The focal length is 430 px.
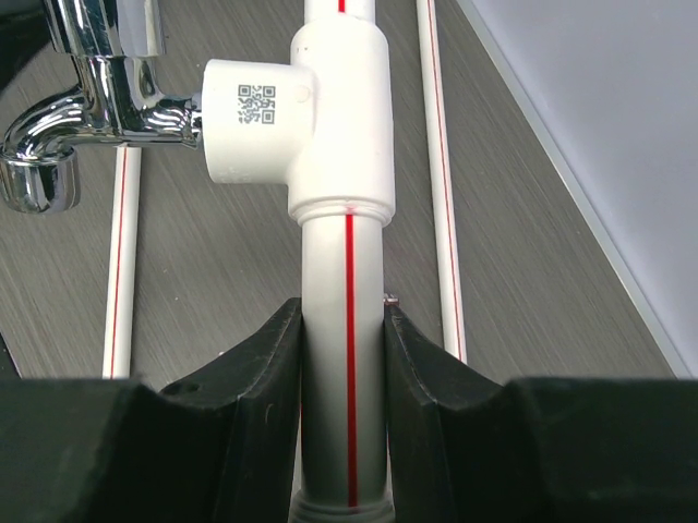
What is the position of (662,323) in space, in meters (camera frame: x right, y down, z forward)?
(0.432, 0.086, 0.586)

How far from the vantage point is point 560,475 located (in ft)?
0.097

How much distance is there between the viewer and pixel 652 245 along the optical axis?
56.1 cm

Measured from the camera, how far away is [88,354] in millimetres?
456

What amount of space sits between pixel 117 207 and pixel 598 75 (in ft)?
1.943

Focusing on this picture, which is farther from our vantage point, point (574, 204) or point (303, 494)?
point (574, 204)

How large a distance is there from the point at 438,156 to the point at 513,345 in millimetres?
259

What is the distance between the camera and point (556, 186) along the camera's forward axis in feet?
1.954

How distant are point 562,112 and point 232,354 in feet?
2.098

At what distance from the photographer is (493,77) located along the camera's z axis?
610 millimetres

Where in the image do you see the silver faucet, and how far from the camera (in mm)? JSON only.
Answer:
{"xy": [71, 109], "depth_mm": 122}

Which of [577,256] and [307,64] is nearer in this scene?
[307,64]

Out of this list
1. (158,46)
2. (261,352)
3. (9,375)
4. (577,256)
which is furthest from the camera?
(577,256)

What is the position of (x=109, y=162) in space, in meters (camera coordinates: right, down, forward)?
(-0.283, -0.115, 0.497)

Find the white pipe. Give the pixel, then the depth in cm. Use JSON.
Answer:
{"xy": [347, 272], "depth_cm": 12.1}

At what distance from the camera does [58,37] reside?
4.29 inches

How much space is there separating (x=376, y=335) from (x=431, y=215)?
17.76 inches

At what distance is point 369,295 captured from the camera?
0.402 feet

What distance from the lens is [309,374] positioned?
0.392 feet
